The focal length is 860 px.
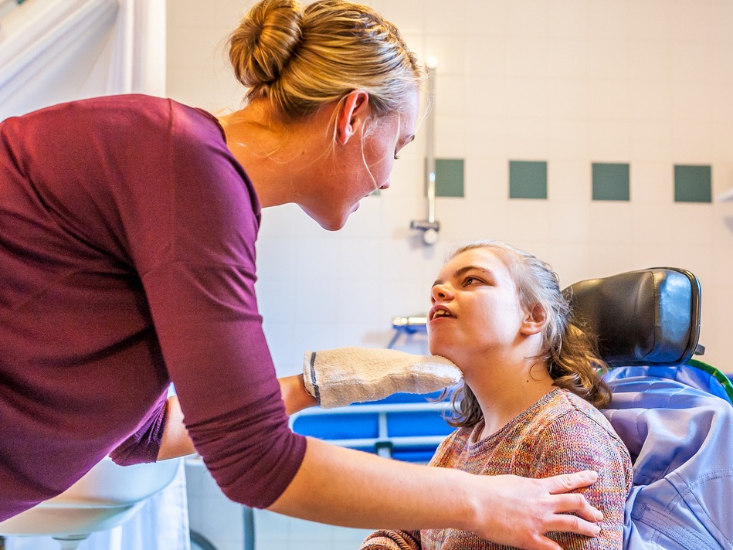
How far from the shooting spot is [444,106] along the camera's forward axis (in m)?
3.43

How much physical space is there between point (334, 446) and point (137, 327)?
0.25m

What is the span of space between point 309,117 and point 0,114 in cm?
141

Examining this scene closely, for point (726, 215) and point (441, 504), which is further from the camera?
point (726, 215)

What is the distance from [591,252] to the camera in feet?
11.1

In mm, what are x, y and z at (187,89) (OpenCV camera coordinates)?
(-699, -723, 3389)

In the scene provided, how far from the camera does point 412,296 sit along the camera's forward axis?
3.33 metres

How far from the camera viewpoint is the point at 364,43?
1080mm

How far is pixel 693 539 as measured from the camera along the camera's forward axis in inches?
49.8

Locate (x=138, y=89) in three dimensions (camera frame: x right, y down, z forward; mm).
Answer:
(-611, -499, 2337)

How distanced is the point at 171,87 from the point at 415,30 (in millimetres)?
997

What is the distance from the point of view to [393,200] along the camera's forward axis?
338 centimetres

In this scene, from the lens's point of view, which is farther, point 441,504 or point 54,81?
point 54,81

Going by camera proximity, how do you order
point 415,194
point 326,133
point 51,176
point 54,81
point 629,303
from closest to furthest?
point 51,176 < point 326,133 < point 629,303 < point 54,81 < point 415,194

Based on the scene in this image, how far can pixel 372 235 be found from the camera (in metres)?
3.36

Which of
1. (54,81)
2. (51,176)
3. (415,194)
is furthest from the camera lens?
(415,194)

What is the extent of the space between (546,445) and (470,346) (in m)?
0.29

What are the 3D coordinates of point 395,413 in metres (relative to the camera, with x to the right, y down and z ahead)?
(0.10, 0.50, 3.08)

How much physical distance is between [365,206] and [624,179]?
41.6 inches

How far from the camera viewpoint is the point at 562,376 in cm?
156

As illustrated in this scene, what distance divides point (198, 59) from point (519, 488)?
274cm

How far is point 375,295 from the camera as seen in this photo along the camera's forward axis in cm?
334

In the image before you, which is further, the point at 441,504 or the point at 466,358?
the point at 466,358
